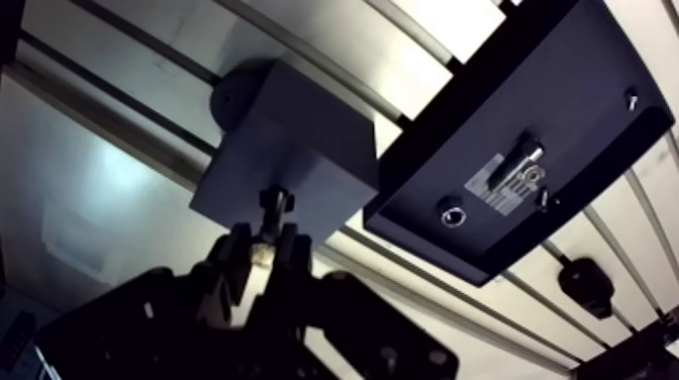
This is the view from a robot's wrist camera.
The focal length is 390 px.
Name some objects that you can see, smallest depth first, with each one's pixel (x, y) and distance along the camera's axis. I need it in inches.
1. dark gray box: [284, 129], 6.8 in
2. small metal bolt: [632, 98], 7.8 in
3. black plastic part: [563, 73], 8.0 in
4. metal nut: [531, 175], 10.0 in
5. small metal bolt: [544, 194], 10.2 in
6. metal nut: [454, 217], 10.8 in
7. black plastic part: [582, 280], 12.6 in

